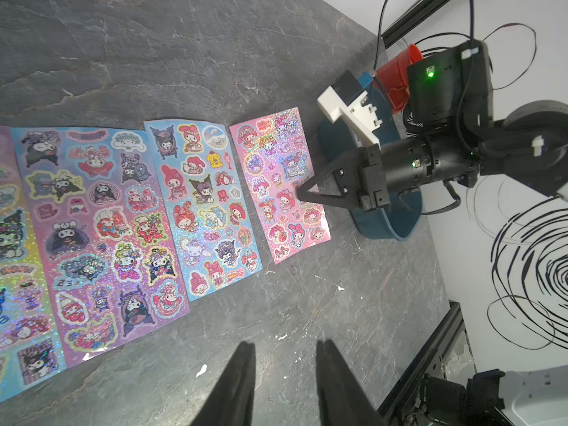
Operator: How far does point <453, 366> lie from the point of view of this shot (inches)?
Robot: That's 21.8 in.
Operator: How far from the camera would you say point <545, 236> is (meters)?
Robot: Looks like 0.521 m.
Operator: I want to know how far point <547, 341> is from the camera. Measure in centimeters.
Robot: I'd say 54.0 cm.
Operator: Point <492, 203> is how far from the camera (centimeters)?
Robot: Its depth is about 58.1 cm.
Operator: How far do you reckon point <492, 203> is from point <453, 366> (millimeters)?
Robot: About 376 mm apart.
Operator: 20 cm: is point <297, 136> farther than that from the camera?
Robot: yes
